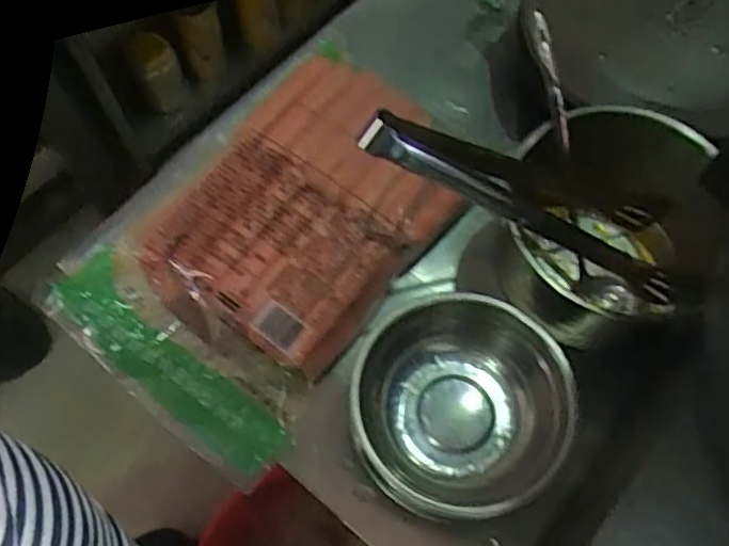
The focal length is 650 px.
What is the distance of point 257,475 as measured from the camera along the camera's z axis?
1.622 ft

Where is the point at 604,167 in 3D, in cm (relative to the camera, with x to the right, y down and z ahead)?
(21.2, -9.3, 57.1)

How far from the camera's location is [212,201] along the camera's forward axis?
57.2cm

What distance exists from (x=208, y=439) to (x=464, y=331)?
21.9 cm

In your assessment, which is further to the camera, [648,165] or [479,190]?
[648,165]

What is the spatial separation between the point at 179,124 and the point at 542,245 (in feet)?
3.283

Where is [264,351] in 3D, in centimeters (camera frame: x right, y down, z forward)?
(-8.1, 6.3, 52.0)

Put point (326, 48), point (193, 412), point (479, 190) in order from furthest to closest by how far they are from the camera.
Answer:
point (326, 48)
point (193, 412)
point (479, 190)

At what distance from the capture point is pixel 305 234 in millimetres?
549

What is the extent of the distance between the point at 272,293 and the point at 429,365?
0.140m

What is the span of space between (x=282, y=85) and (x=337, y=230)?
0.645 feet

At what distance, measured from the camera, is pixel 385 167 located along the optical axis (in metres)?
0.567

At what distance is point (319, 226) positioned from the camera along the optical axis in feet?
1.808

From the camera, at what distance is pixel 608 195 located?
0.578 meters

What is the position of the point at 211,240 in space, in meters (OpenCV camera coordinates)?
(-0.130, -0.028, 0.550)

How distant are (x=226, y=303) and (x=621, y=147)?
367 millimetres

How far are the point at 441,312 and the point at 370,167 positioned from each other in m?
0.150

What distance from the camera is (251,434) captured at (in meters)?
0.510

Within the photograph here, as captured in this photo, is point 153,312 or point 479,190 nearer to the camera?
point 479,190

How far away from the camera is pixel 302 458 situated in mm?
519

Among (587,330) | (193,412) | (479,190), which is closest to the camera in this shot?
(479,190)

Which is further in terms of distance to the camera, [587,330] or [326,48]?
[326,48]

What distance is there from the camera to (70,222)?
128.2cm
